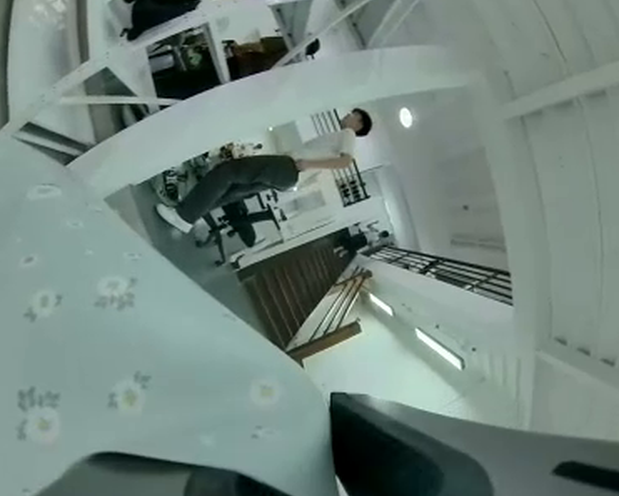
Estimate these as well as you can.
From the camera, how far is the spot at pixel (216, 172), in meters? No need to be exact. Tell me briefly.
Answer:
In this image, the depth of the spot at pixel (216, 172) is roughly 1.65 m.
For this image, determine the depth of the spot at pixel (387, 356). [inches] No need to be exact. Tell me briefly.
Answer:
From where the picture was taken, the spot at pixel (387, 356) is about 166 in away.
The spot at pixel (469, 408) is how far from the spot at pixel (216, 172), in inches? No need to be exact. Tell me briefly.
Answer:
The distance from the spot at pixel (216, 172) to the spot at pixel (469, 408) is 152 in.
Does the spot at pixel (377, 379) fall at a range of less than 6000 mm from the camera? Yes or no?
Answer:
yes
